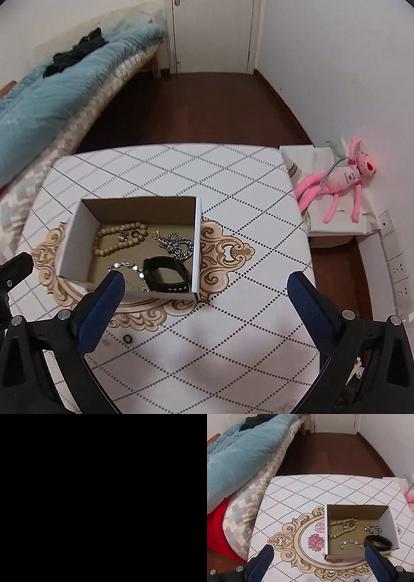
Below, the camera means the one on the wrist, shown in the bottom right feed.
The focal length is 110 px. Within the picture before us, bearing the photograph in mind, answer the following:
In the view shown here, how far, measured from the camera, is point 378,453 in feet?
4.163

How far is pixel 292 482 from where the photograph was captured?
417 mm

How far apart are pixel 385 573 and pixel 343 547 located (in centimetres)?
21.6

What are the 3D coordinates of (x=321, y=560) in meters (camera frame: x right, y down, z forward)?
(0.026, 0.155, 0.241)

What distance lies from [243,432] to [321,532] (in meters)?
1.296

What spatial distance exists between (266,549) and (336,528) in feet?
0.755

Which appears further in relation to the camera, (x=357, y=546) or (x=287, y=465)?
(x=287, y=465)

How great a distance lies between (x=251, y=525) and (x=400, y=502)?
569 millimetres

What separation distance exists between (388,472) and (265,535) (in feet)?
4.559

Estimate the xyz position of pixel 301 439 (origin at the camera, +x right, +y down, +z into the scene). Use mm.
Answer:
(-174, -1025, 1750)

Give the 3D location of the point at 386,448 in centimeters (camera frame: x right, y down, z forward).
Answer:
(91.8, -66.0, 105.1)

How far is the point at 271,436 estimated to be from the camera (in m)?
0.501

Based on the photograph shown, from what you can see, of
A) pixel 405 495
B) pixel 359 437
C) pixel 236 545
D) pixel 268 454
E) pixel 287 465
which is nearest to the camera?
pixel 236 545

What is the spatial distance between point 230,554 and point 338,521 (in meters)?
0.437

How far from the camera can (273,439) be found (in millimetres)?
495

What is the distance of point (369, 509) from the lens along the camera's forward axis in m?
0.264

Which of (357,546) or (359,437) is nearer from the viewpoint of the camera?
(357,546)

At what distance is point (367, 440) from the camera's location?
1.561 meters

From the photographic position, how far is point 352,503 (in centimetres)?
34.0

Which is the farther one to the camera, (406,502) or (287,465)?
(287,465)

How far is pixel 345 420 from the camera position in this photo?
1707 mm

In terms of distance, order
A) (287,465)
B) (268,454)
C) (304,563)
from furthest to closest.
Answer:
(287,465) > (268,454) > (304,563)

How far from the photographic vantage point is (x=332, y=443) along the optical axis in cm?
159.2
